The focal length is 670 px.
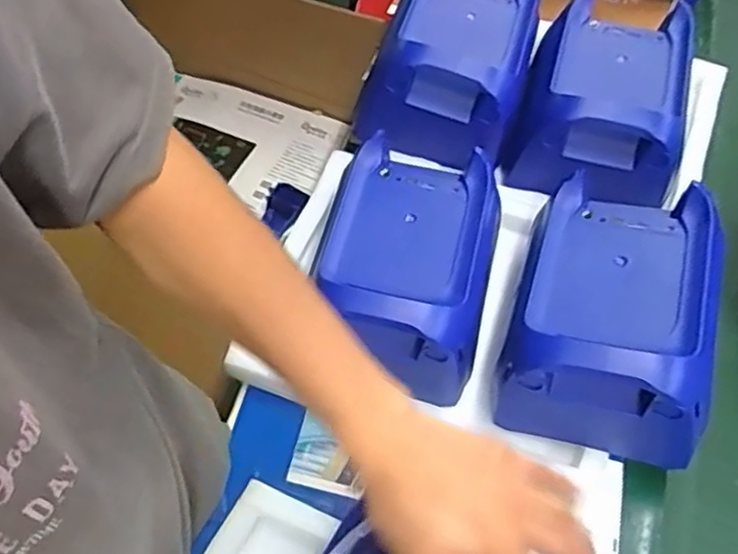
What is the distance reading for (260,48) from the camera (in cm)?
118.7

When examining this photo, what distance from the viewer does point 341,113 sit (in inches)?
47.96

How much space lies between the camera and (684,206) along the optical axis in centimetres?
60.5

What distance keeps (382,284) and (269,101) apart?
0.79 metres

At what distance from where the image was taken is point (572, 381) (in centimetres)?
53.0

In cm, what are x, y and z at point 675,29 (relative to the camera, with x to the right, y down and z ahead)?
(32.6, -26.4, 76.3)

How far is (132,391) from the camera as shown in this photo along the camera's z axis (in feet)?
1.48

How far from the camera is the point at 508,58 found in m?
0.72

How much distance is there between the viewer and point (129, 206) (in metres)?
0.36

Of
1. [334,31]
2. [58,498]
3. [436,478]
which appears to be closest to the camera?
[58,498]

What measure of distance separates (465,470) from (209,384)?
1.028ft

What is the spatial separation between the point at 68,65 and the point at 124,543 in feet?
1.01

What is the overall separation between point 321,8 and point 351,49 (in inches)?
3.10

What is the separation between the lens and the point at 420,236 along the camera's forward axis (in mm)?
623

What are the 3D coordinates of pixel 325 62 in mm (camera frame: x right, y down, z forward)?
(-74, -359, 1147)

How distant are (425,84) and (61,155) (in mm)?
485

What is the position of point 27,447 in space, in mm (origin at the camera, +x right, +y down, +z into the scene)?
(-167, 84, 315)

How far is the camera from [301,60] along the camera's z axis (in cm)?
116.9

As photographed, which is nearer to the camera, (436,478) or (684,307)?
(436,478)

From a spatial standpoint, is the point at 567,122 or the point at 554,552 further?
the point at 567,122

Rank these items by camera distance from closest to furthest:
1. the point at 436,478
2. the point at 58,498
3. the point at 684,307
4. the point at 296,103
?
the point at 58,498 → the point at 436,478 → the point at 684,307 → the point at 296,103

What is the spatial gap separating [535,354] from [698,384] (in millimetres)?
119
